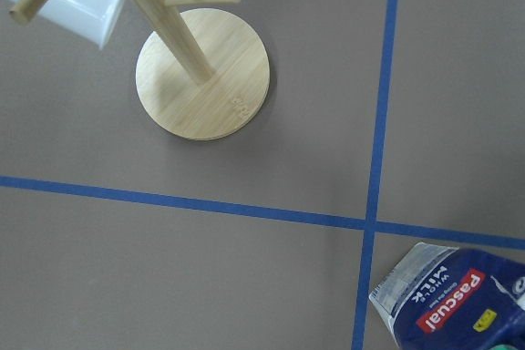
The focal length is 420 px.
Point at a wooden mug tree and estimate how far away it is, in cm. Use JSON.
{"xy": [201, 85], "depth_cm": 39.5}
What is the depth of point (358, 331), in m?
0.381
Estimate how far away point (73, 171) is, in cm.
40.6
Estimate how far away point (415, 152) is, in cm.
39.4
